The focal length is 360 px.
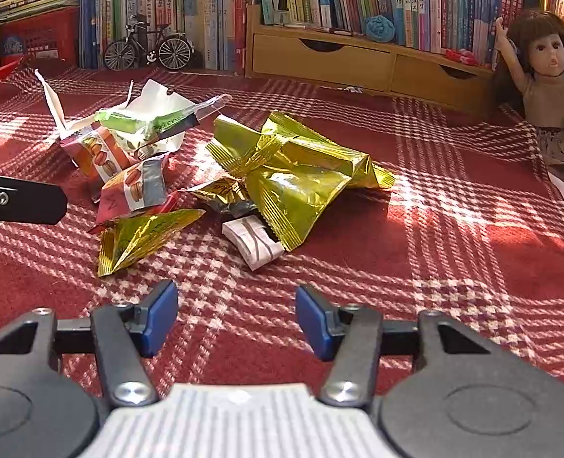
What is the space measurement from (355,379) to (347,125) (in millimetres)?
408

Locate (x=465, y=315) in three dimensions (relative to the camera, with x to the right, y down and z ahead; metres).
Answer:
(0.124, 0.059, 0.217)

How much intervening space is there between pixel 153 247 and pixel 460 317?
210mm

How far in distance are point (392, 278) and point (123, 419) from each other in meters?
0.218

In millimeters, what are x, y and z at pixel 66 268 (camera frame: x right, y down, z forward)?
(-146, 30, 216)

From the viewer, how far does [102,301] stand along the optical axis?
0.202m

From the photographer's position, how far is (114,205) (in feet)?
0.747

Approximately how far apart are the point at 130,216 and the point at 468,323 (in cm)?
23.3

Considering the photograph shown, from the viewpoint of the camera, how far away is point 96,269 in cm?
22.1

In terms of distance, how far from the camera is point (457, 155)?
1.324ft

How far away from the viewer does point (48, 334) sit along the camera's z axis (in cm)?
6.9

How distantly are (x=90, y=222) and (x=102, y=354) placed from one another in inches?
8.77

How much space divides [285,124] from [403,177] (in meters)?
0.129

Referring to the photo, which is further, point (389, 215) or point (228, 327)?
point (389, 215)

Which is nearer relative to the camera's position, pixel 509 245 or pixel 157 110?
pixel 509 245

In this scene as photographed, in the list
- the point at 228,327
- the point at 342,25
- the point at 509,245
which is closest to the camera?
the point at 228,327

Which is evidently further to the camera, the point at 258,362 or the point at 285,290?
the point at 285,290

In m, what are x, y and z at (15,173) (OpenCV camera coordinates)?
(-0.268, -0.053, 0.292)

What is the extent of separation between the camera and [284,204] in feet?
0.841

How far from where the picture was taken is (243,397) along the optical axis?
5.9cm

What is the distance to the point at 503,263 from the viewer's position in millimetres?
260

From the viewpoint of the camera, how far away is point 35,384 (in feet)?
0.165

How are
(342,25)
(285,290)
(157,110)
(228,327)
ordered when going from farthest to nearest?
(342,25) → (157,110) → (285,290) → (228,327)
